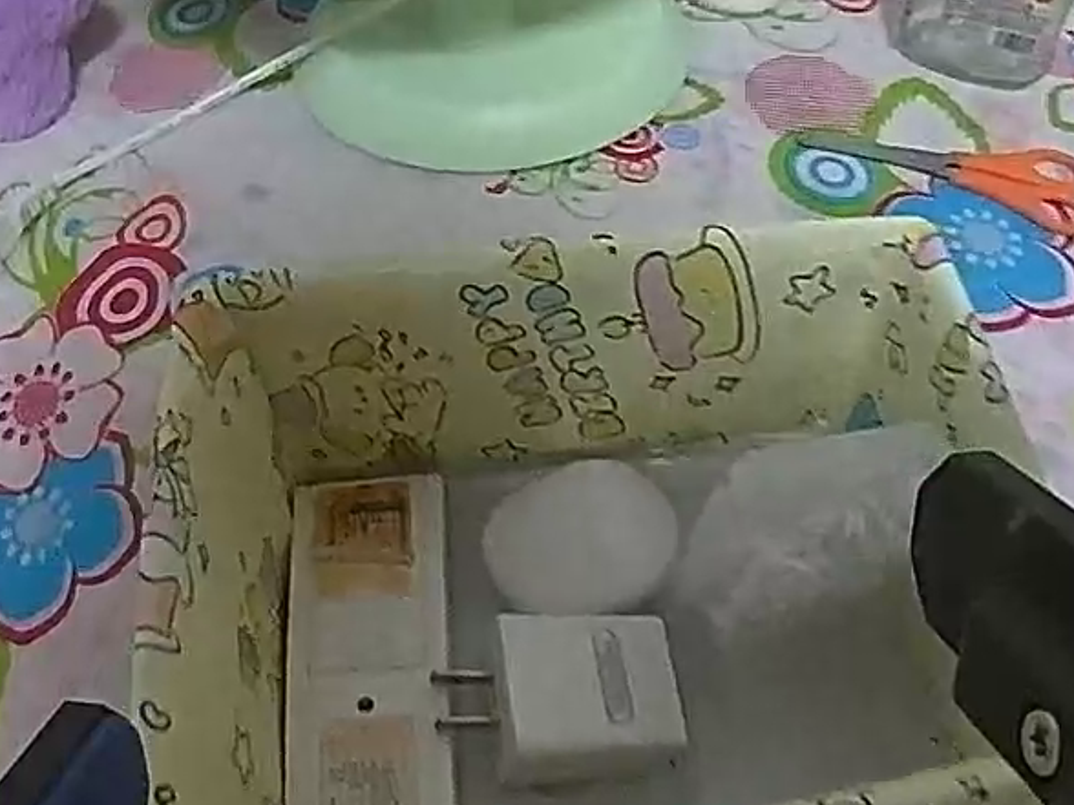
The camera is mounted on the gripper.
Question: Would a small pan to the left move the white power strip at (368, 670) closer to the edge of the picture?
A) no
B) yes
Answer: A) no

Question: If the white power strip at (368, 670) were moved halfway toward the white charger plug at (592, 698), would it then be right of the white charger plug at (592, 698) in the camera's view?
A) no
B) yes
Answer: A) no

